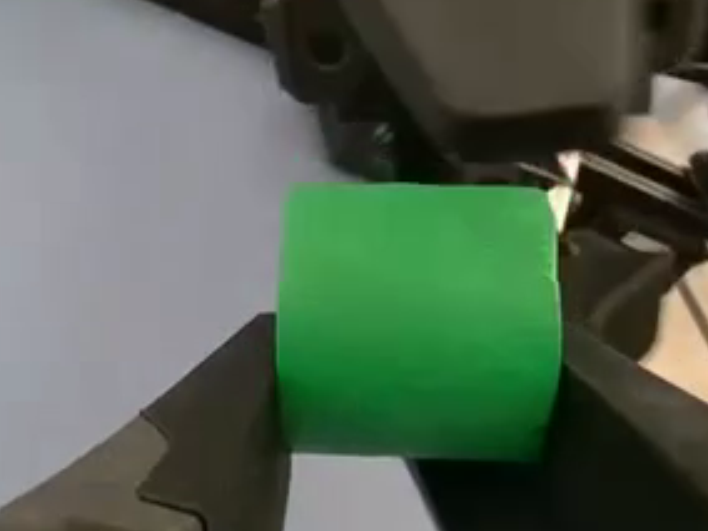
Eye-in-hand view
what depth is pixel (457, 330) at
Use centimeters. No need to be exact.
around 9 cm

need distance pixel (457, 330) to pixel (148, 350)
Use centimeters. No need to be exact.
around 25 cm

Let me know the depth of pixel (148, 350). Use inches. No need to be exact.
around 12 in

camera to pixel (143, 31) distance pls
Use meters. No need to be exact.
around 0.46 m

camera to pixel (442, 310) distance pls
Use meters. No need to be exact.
around 0.09 m

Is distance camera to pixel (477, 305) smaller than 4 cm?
no

